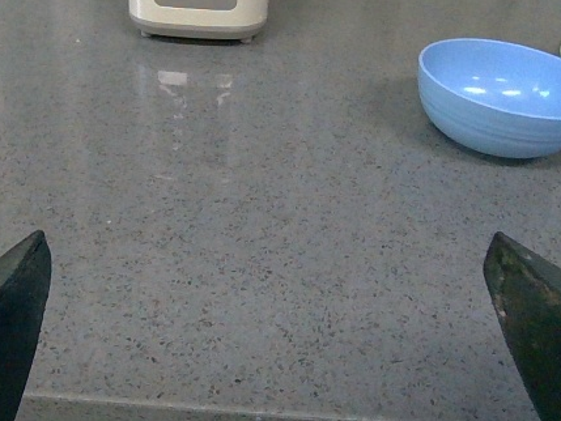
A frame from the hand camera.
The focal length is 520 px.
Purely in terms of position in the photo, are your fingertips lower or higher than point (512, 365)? higher
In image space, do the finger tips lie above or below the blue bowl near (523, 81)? below
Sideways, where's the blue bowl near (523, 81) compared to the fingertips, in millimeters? right: 250mm
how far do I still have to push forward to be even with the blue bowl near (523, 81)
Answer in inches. 13in
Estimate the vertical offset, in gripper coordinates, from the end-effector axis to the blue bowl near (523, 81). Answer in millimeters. down: 104mm
